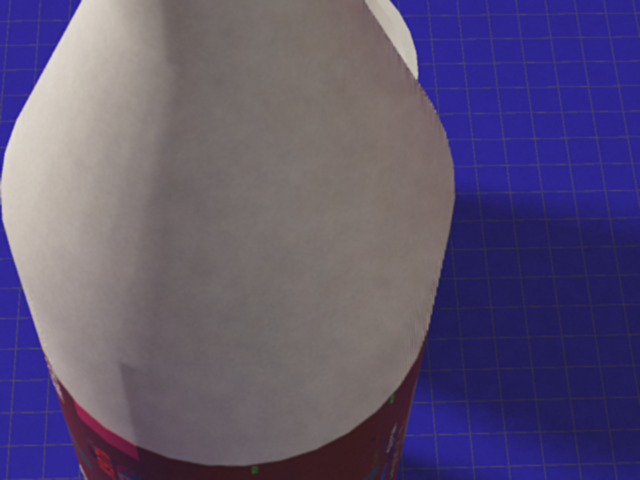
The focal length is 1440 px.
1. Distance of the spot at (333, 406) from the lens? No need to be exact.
~0.24 meters
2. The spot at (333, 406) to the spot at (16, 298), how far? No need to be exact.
~0.22 meters
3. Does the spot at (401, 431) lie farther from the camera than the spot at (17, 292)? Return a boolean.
false
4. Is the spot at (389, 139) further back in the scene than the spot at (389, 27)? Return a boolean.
false
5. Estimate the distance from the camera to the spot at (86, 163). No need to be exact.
~0.21 meters
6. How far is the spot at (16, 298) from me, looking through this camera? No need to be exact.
~0.44 meters
